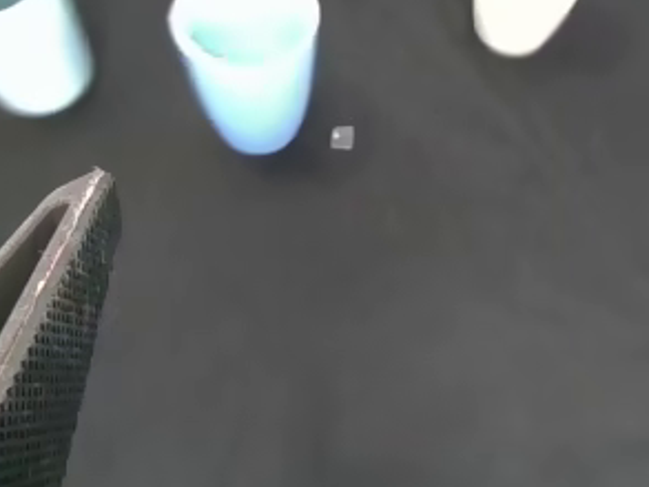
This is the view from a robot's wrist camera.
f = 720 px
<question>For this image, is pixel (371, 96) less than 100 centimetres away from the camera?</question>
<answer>Yep</answer>
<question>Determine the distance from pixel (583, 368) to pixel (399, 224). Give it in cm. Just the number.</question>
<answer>14</answer>
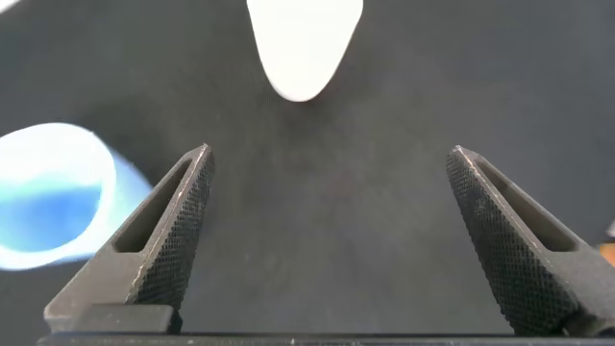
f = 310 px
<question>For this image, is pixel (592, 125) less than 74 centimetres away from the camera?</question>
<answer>Yep</answer>
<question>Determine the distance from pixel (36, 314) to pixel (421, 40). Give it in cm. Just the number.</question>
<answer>42</answer>
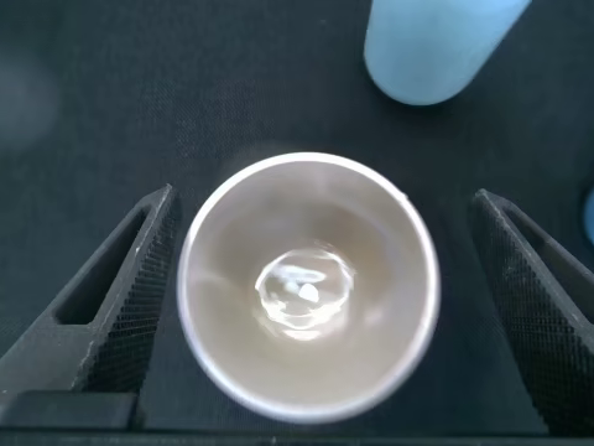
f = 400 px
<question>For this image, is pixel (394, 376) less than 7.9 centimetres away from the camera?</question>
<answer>Nope</answer>
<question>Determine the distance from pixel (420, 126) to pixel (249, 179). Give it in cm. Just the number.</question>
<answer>15</answer>
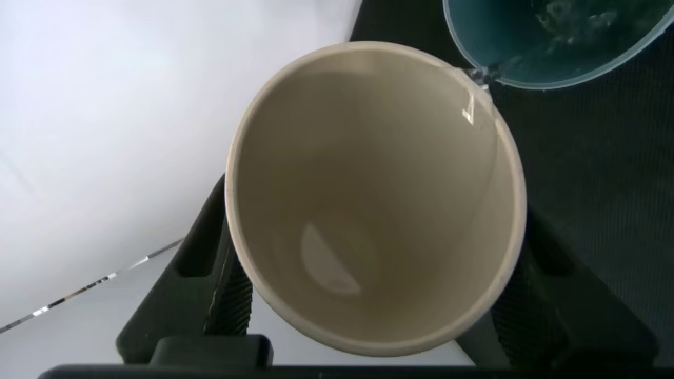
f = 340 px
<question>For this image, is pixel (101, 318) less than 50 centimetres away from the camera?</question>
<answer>Yep</answer>
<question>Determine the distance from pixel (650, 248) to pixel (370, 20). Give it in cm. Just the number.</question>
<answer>25</answer>
